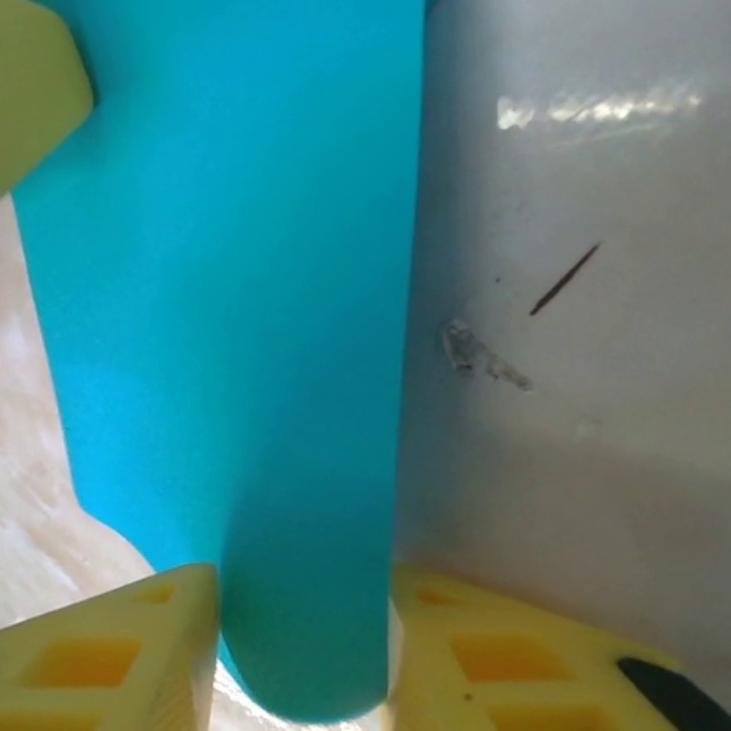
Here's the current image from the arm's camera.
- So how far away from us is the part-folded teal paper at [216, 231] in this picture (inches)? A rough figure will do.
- approximately 4 inches
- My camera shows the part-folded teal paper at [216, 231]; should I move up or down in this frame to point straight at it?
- up
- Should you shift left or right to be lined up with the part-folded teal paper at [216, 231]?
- left
